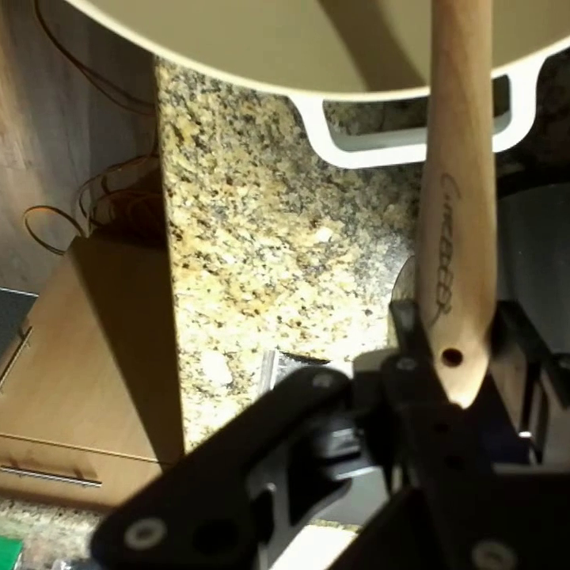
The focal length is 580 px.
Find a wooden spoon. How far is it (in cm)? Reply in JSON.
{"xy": [459, 173], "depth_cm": 16.4}
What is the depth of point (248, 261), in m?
0.516
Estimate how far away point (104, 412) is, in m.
1.325
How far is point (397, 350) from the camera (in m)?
0.141
